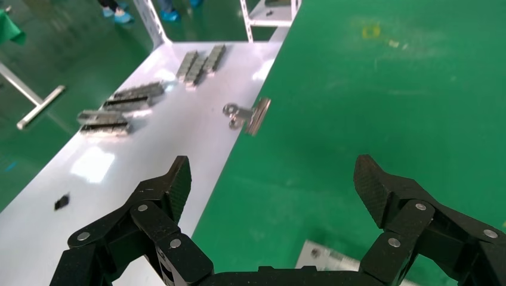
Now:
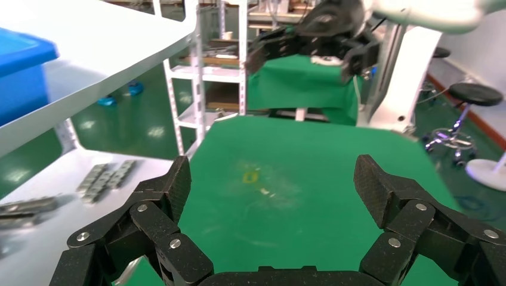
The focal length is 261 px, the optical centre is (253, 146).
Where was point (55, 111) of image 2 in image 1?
out of view
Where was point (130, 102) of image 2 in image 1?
[193, 17]
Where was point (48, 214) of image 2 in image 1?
[158, 98]
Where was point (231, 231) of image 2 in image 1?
[362, 84]
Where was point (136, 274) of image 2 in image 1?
[267, 124]
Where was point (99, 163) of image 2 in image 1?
[190, 51]
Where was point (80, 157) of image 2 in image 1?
[170, 50]
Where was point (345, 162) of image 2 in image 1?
out of view
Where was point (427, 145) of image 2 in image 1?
out of view
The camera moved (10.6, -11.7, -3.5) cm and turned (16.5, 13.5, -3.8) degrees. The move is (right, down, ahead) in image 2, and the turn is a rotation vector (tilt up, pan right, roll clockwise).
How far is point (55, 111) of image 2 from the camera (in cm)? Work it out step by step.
Same point in image 1: out of view, so can't triangulate
Estimated depth ≈ 28.4 cm
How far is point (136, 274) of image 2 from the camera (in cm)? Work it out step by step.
Same point in image 1: (267, 124)
Lens distortion: small
With the camera's turn undone = (267, 124) rotated by (-16.5, -13.5, 3.8) degrees = (203, 199)
Disparity in y = 199 − 274 = -75 px
Pixels from centre = 199 − 146 = 53 px
Depth = (focal length × move down − pixels from centre × move ahead) ÷ disparity = (261 × (-11.7) − 53 × (-3.5)) ÷ (-75) = (-3053.7 − (-185.5)) ÷ (-75) = -2868.2 ÷ (-75) = 38.2 cm
